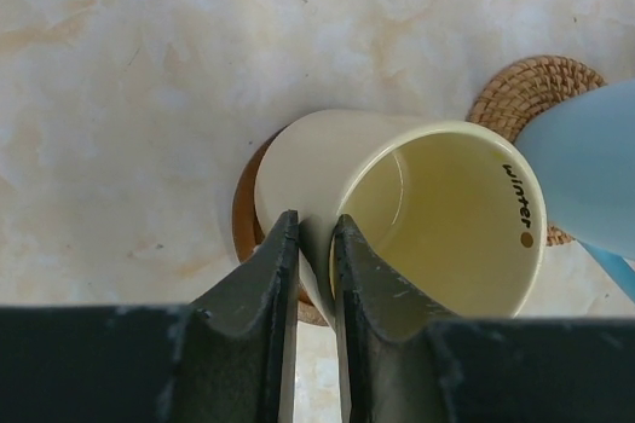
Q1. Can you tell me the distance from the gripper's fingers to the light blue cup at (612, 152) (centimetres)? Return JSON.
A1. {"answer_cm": 11.8}

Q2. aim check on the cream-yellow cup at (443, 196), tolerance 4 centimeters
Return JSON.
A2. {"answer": false}

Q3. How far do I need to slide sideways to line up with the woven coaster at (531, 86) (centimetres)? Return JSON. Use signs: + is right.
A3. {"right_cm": 11.8}

